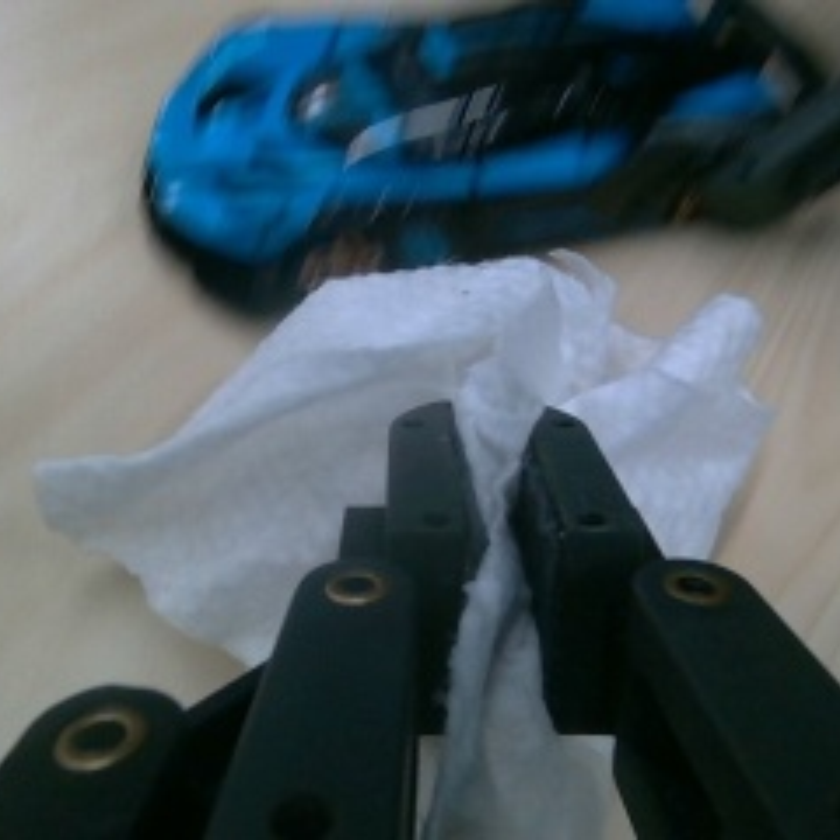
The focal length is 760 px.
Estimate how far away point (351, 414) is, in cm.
9.2
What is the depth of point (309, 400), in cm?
9.3
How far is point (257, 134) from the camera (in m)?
0.154
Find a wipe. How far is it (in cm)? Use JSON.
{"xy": [495, 337], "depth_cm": 9.8}
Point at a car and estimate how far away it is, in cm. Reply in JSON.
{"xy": [376, 145], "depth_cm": 15.2}
